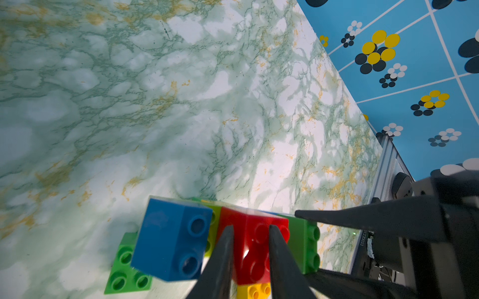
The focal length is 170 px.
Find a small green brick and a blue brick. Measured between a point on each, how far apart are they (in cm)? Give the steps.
Small green brick: at (303, 229), depth ~ 11.9 cm
Blue brick: at (168, 253), depth ~ 7.9 cm
Difference across the image ~ 7.8 cm
Depth difference = 11.9 - 7.9 = 4.0 cm
Straight-line distance = sqrt(difference across the image**2 + depth difference**2) = sqrt(7.8**2 + 4.0**2) = 8.8 cm
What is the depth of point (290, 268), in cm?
6.4
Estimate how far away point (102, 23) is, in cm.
18.7
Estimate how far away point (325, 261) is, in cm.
29.1
